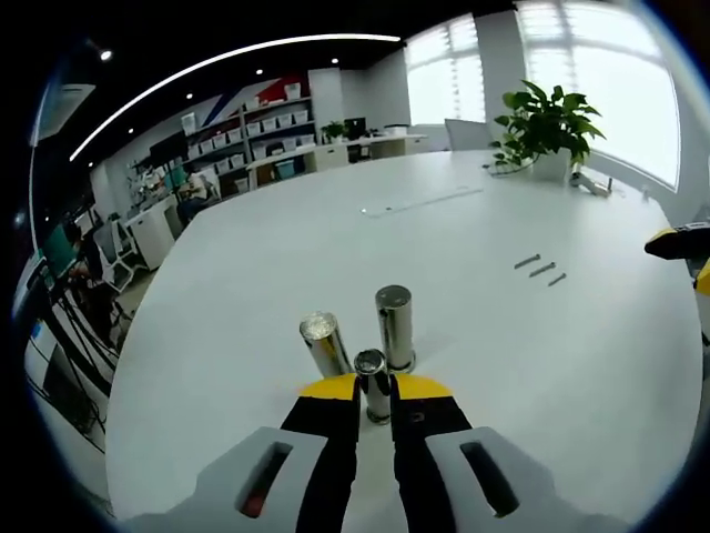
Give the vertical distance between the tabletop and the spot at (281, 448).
The spot at (281, 448) is 77mm above the tabletop.
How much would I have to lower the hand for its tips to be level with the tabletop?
To bring its tips level with the tabletop, the hand must descend 34mm.
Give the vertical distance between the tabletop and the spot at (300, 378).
Relative to the tabletop, the height of the spot at (300, 378) is 0mm.
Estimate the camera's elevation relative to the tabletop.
The camera is 148mm above the tabletop.
